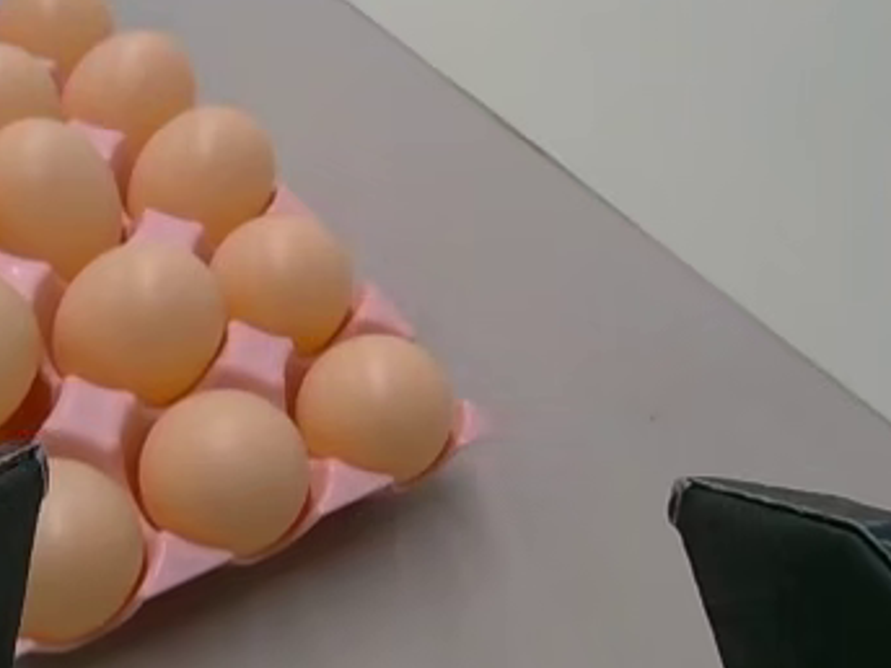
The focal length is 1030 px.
Is the width of the egg seen at x=224, y=462 above 2.3 cm? True or false?

true

